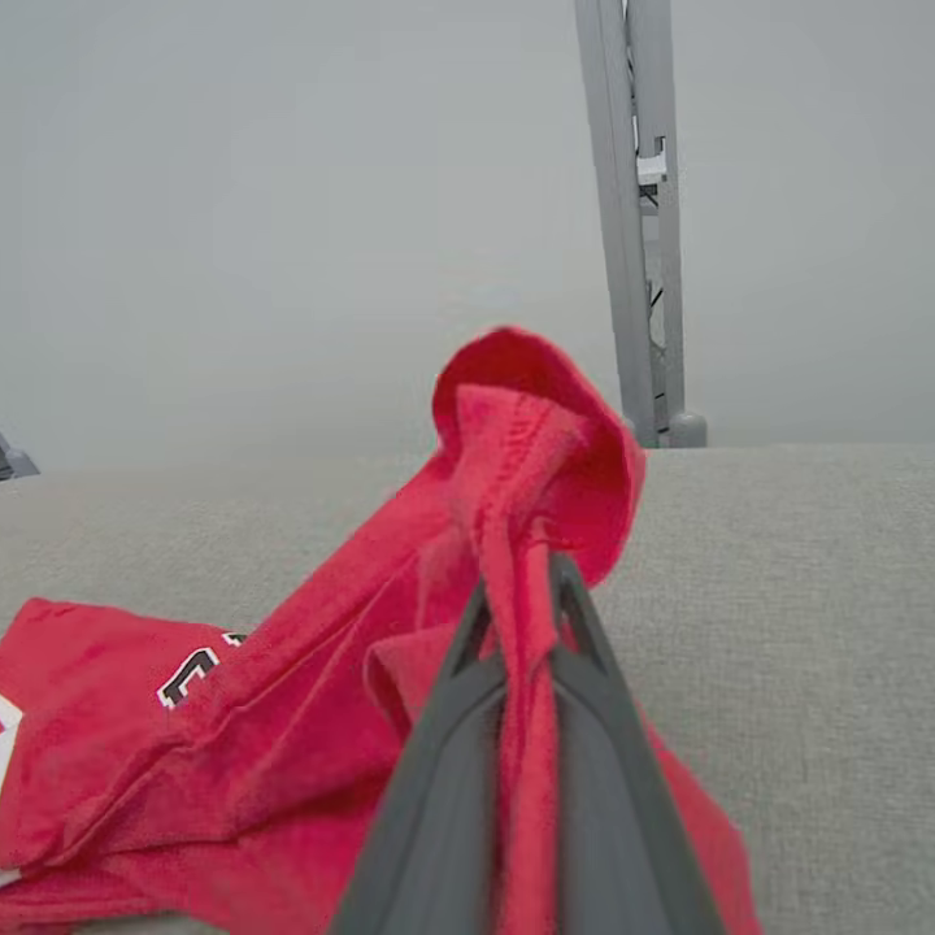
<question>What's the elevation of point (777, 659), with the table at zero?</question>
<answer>approx. 0.0 cm</answer>
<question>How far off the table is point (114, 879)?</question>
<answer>approx. 1.7 cm</answer>
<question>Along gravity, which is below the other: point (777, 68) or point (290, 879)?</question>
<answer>point (290, 879)</answer>
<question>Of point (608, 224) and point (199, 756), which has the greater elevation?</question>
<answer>point (608, 224)</answer>
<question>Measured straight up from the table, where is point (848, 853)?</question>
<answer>approx. 0.0 cm</answer>
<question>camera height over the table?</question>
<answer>approx. 20.4 cm</answer>
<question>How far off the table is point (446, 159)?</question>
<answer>approx. 15.9 cm</answer>
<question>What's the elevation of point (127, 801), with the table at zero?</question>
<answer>approx. 3.6 cm</answer>
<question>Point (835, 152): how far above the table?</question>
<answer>approx. 11.7 cm</answer>
